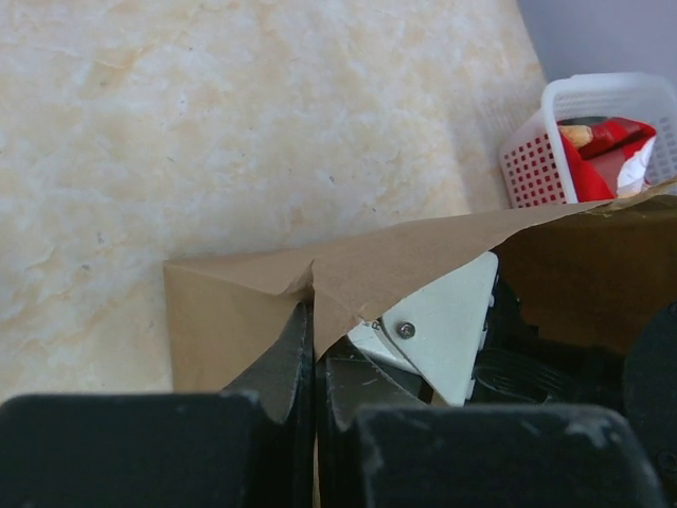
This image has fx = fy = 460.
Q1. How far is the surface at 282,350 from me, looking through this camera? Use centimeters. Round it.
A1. Around 10 centimeters.

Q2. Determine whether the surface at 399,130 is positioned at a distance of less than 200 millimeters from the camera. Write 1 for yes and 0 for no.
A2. 0

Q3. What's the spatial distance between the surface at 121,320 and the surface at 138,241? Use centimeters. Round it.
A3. 7 centimeters

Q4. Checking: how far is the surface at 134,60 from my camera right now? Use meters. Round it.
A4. Its depth is about 0.39 meters.

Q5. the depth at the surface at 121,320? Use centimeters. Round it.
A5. Maybe 36 centimeters.

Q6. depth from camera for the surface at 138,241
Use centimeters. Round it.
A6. Depth: 38 centimeters.

